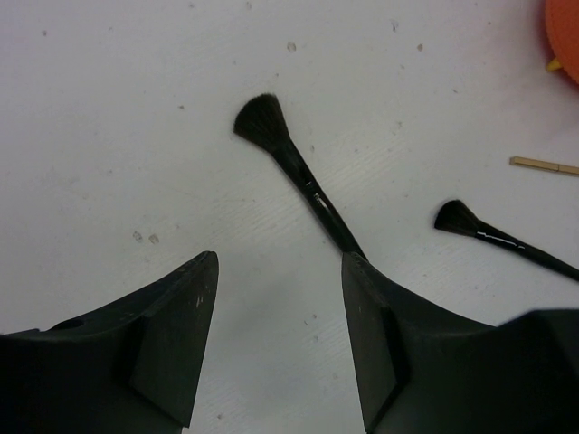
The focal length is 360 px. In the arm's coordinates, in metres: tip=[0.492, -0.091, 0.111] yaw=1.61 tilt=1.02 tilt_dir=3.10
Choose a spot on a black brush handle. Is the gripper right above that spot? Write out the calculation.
Black brush handle: at (489, 234)
Spot straight below the gripper: (265, 264)
Offset right in the image ≈ 0.176 m
Offset up in the image ≈ 0.021 m
Image right, in the arm's axes = (cos(yaw), sin(yaw)) = (cos(1.61), sin(1.61)) = (-0.039, 0.999)
Image up, in the arm's axes = (-sin(yaw), cos(yaw)) = (-0.999, -0.039)
Move = offset right × image right + offset up × image up = 0.176 × (-0.039, 0.999) + 0.021 × (-0.999, -0.039) = (-0.028, 0.175) m
New position = tip + move = (0.492, -0.091) + (-0.028, 0.175) = (0.464, 0.084) m
Length of the move = √((-0.028)² + 0.175²) = 0.177 m
Lined up (within 0.02 m)? 0.177 ≥ 0.02, so no
